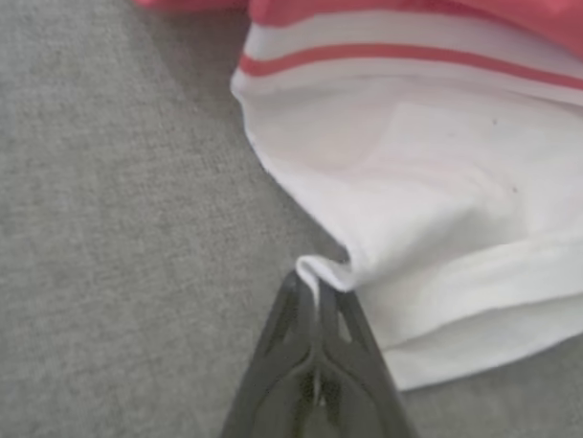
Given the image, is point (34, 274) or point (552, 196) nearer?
point (34, 274)

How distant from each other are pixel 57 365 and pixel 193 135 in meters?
0.058

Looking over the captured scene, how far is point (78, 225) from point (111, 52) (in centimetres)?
4.9

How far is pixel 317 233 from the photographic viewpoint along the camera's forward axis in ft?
0.361

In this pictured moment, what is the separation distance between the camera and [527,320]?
0.364ft

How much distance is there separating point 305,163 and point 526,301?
63mm

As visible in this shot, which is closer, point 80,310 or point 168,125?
point 80,310

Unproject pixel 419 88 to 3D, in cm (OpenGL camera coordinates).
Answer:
(3.6, 3.7, -13.2)

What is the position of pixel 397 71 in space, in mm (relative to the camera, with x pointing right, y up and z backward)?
(29, 41, -129)

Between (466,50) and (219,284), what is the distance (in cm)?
9.4

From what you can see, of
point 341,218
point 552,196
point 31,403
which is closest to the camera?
point 31,403

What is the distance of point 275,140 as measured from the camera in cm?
11.6

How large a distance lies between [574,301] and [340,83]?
0.272 ft

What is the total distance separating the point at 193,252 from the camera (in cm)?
10.0

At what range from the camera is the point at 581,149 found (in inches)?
5.30

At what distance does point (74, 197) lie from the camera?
0.099 m

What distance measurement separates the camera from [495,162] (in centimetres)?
12.7

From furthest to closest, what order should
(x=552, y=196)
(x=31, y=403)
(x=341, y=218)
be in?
(x=552, y=196) → (x=341, y=218) → (x=31, y=403)

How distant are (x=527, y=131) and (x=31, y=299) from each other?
13.3cm

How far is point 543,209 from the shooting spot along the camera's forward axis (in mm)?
122

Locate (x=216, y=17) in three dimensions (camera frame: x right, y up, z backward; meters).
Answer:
(-0.021, 0.057, -0.135)

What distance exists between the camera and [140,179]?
10.4 cm

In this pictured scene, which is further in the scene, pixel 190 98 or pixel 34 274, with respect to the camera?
pixel 190 98
